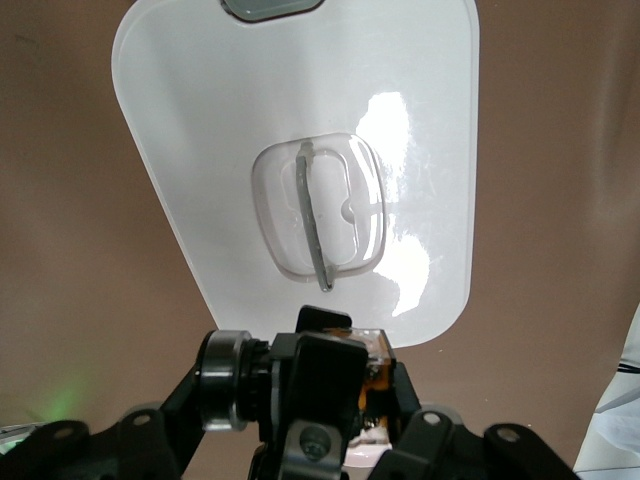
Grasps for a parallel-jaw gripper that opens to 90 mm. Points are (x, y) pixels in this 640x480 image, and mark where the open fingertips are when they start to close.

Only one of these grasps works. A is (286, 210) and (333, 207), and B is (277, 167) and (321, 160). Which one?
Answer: A

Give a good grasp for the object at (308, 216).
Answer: [[292, 226], [332, 219]]

